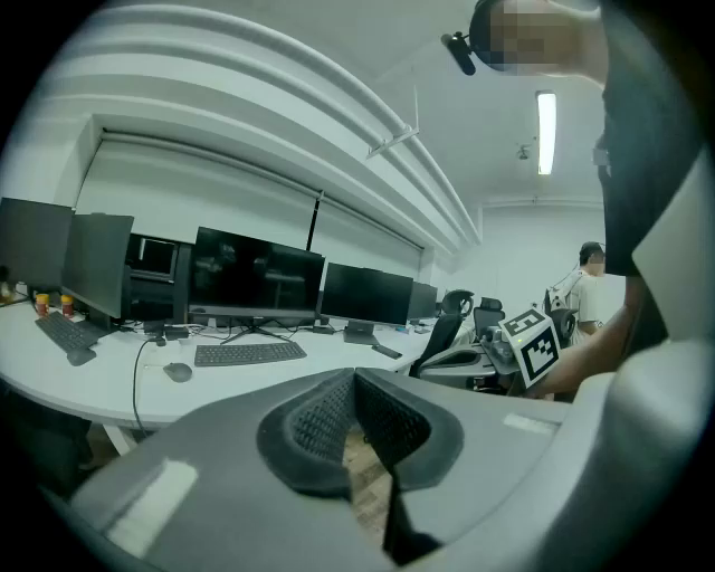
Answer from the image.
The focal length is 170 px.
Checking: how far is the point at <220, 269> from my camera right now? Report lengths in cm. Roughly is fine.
Maybe 59 cm.
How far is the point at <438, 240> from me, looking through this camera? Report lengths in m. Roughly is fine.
Its depth is about 2.44 m.
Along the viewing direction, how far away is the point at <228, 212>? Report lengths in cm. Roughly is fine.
I'd say 88 cm.
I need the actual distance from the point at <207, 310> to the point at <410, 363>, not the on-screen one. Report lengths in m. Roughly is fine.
Approximately 1.00 m.
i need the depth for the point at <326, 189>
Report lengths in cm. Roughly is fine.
I'd say 124 cm.
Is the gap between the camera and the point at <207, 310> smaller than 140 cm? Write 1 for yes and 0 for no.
1
